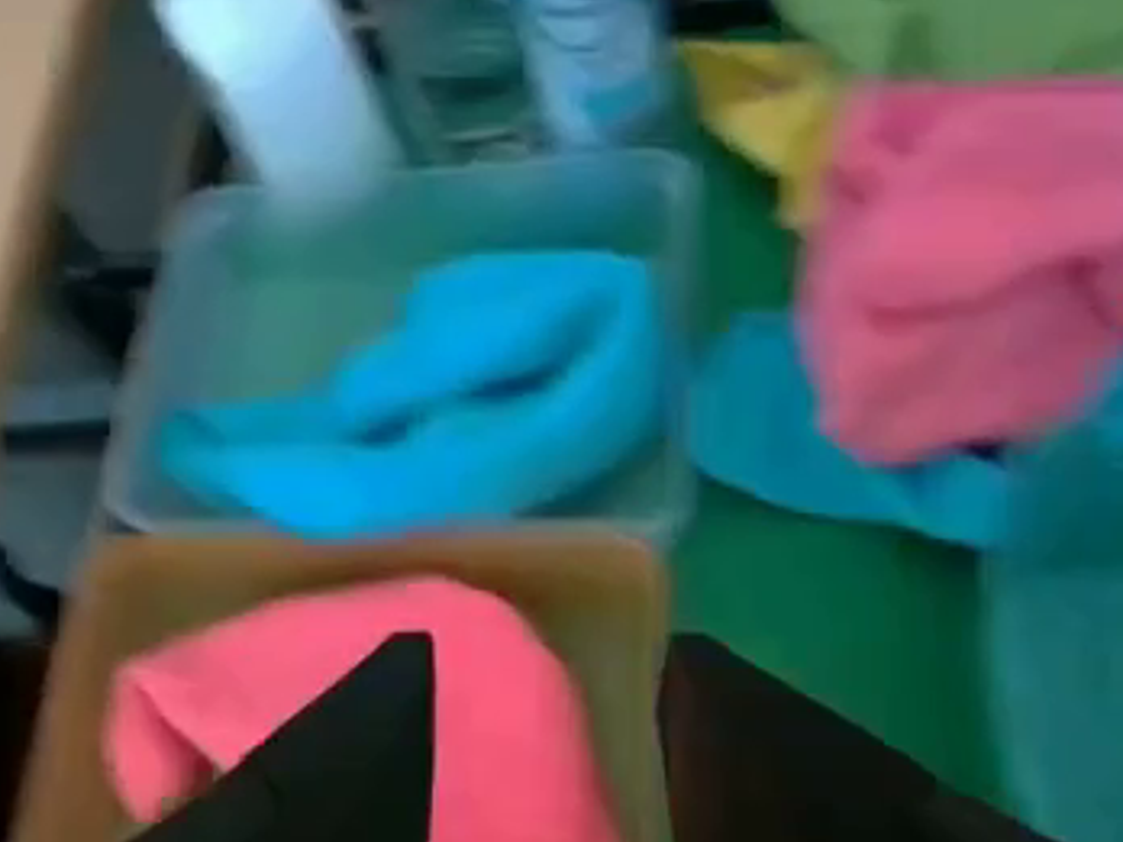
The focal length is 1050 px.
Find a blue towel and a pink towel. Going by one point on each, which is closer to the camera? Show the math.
Blue towel: at (488, 408), depth ≈ 45.3 cm
Pink towel: at (1040, 204), depth ≈ 37.9 cm
Depths: 37.9 < 45.3
Closer to the camera: pink towel
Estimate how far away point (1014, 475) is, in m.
0.324
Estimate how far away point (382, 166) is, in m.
0.550
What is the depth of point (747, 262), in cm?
51.0
